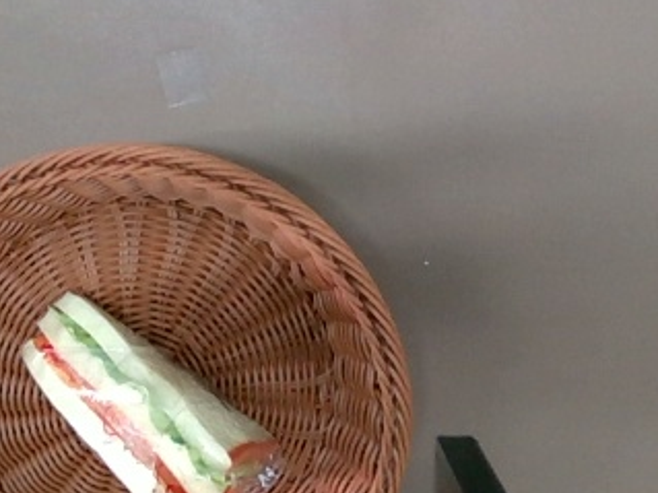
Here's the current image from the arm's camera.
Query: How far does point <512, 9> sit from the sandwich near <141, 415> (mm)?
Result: 295
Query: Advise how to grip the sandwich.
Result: Gently, without squashing it.
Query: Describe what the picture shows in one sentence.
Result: A wrapped sandwich lies in a round reddish-brown wicker basket on a plain grey surface, with a dark object at the bottom edge.
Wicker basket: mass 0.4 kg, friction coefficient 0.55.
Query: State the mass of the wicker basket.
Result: 0.4 kg
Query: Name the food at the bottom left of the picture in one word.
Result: Sandwich
